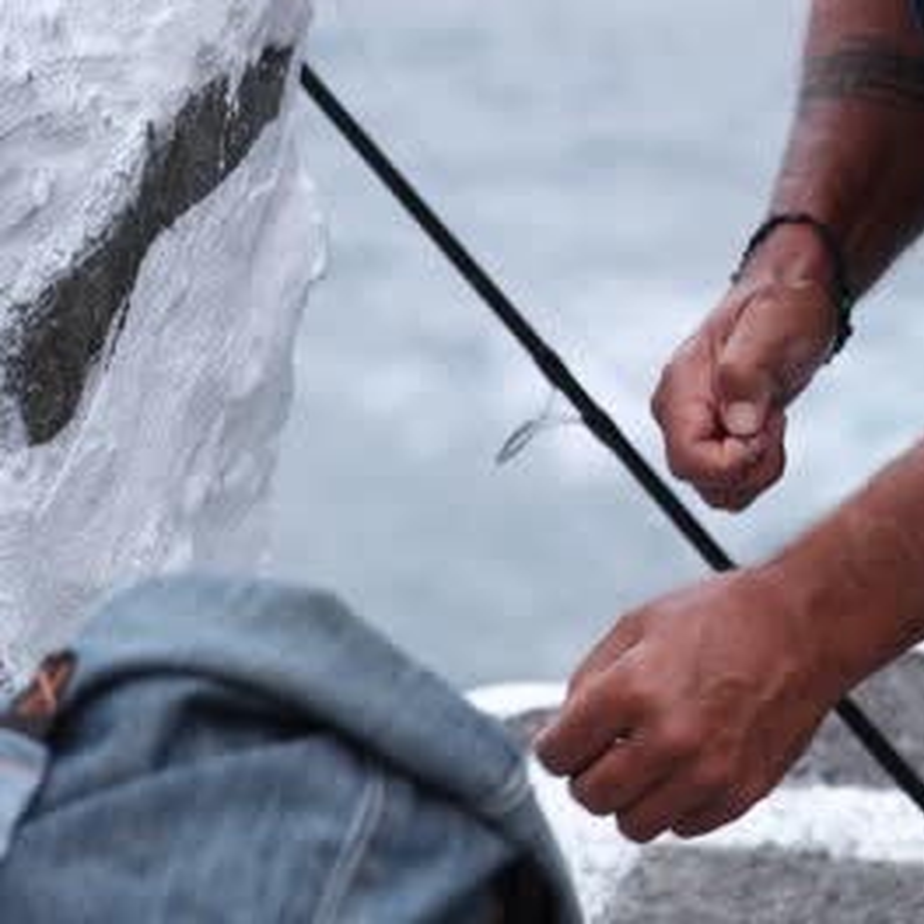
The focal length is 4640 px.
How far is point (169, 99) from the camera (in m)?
2.22
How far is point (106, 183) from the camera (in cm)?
215.3
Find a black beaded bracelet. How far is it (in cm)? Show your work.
Position in the image: (834, 267)
Opposite edges: (771, 218), (852, 334)
Size in the image = sqrt((852 - 771)**2 + (334 - 218)**2) = 141 px
Real size ~ 6.5 cm
Depth = focal length * real size / size in the image = 4640 * 6.5 / 141 = 213.9 cm
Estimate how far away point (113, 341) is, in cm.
220.1
